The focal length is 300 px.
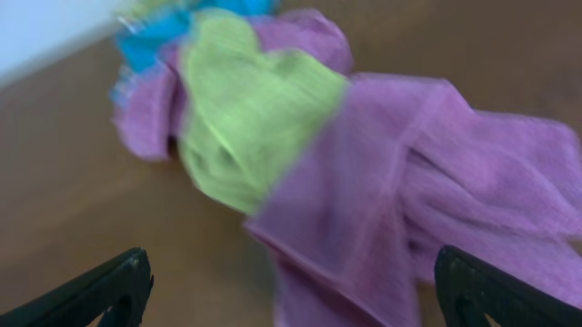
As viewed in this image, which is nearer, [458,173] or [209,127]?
[458,173]

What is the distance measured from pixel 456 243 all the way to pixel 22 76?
586 mm

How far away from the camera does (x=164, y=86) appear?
0.855 ft

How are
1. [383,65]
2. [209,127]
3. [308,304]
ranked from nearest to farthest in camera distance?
1. [308,304]
2. [209,127]
3. [383,65]

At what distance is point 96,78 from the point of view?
394 millimetres

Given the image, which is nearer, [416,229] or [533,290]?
[533,290]

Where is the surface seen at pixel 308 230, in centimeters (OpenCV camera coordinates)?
(1.2, 3.9, 16.9)

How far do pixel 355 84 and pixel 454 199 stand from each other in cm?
9.9

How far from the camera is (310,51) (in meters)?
0.270

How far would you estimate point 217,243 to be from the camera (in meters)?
0.230

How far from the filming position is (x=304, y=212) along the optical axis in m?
0.174

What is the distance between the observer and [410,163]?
0.196 metres

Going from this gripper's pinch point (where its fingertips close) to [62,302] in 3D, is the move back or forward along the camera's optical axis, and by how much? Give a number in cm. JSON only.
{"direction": "back", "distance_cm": 3.4}

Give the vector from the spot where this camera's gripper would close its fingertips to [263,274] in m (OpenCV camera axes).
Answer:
(-0.018, 0.046, 0.116)

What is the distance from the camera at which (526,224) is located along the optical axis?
0.583ft

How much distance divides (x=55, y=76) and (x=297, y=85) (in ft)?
1.269

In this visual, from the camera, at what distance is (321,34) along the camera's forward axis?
0.905 ft

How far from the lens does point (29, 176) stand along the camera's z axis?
1.029 feet

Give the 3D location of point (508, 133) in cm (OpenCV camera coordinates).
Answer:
(15.8, -2.1, 21.0)

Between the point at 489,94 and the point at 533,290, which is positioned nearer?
the point at 533,290

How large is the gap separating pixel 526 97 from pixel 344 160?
0.189m

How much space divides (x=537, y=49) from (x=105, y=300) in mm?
374

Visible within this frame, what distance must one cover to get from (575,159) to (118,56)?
0.505m

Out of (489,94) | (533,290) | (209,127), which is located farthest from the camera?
(489,94)

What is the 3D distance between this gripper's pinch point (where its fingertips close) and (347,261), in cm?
7.7

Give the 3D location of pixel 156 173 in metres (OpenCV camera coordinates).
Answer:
(-0.126, 0.011, 0.281)

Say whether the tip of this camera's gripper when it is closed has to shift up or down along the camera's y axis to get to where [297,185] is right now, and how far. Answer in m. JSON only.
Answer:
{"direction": "up", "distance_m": 0.020}
